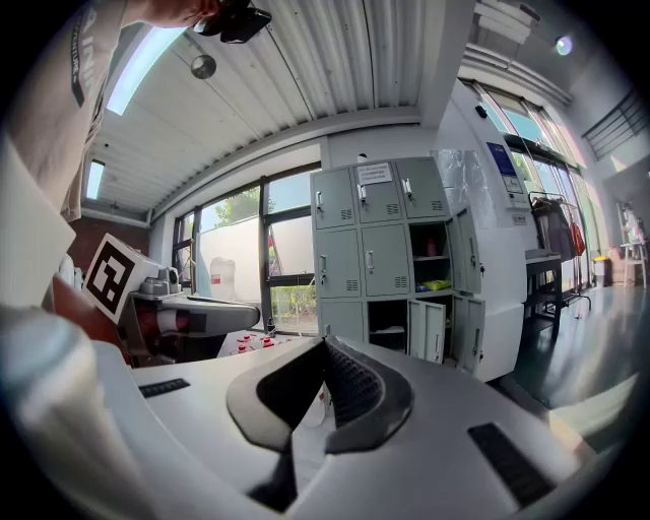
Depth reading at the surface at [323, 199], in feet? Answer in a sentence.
The scene depth at the surface at [323, 199] is 3.3 feet.
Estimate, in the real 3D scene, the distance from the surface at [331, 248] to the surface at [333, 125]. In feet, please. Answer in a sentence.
The Euclidean distance from the surface at [331, 248] to the surface at [333, 125] measures 4.8 feet.
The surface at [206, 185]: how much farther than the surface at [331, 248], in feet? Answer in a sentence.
The depth of the surface at [206, 185] exceeds that of the surface at [331, 248] by 3.4 feet.
